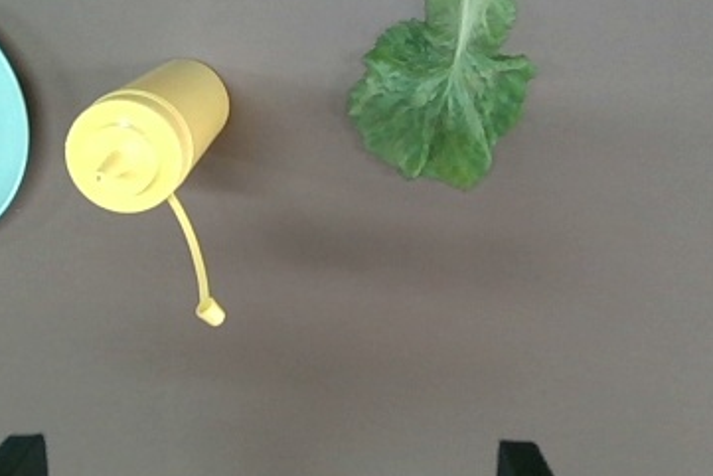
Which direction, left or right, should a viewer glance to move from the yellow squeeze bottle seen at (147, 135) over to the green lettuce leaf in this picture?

right

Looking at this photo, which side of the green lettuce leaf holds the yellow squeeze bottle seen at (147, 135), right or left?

left

